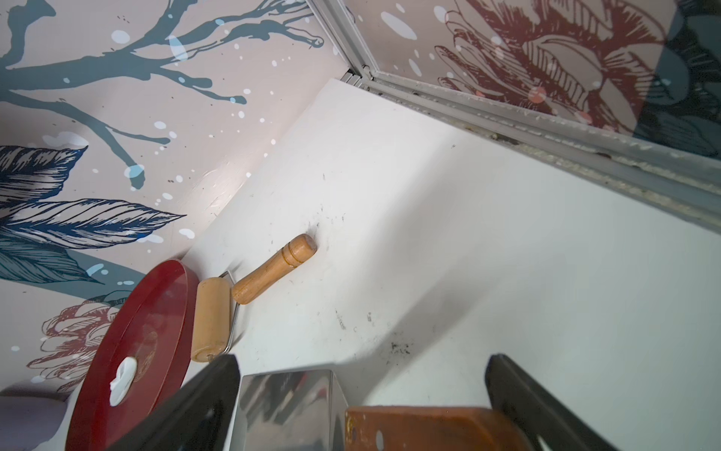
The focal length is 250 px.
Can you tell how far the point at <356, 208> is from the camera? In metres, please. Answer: 0.302 m or so.
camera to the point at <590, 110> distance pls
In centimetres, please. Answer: Estimated at 23.3 cm.
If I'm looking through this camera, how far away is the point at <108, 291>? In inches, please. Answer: The depth is 19.2 in.
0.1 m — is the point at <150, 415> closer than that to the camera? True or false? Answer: True
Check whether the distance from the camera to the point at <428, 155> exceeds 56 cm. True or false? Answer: False
